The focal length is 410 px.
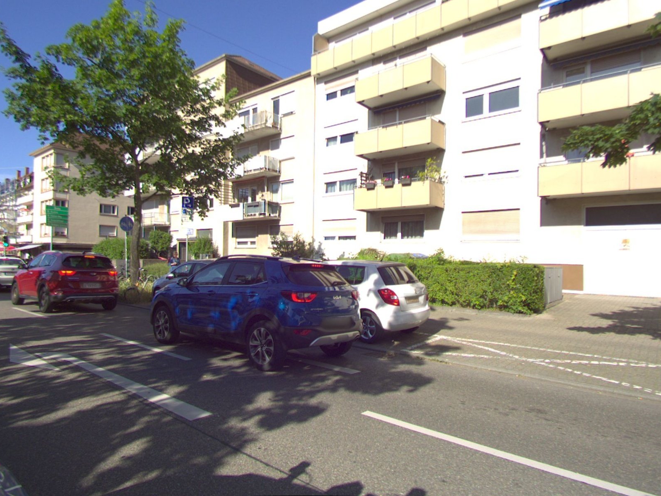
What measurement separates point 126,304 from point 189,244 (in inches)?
746

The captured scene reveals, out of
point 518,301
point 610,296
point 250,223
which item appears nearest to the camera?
point 518,301

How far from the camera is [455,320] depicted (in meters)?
10.3

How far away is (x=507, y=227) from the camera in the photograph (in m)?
18.1

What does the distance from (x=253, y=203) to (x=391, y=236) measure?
358 inches

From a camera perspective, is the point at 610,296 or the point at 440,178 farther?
the point at 440,178

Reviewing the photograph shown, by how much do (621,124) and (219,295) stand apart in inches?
220

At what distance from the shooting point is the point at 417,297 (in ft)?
25.8

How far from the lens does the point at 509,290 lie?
425 inches

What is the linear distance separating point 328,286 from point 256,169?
2157 centimetres

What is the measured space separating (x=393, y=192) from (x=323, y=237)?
6.15 meters

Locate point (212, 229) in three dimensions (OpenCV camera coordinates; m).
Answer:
(-8.82, -1.33, 30.13)

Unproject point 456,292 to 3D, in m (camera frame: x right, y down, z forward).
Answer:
(3.46, 1.19, 11.60)

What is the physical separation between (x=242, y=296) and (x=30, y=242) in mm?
63345

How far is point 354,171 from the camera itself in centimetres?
2300

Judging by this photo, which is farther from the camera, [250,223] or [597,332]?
[250,223]

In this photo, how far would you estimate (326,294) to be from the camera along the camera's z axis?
540cm

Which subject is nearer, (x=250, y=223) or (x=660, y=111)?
(x=660, y=111)

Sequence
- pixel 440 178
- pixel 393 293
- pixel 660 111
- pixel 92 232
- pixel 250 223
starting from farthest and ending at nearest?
pixel 92 232, pixel 250 223, pixel 440 178, pixel 393 293, pixel 660 111

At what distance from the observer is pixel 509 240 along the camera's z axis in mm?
17908

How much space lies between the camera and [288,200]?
26.0m

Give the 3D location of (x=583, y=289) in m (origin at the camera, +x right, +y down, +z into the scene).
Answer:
(9.59, 1.54, 16.28)

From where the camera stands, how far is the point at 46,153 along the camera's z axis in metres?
49.8
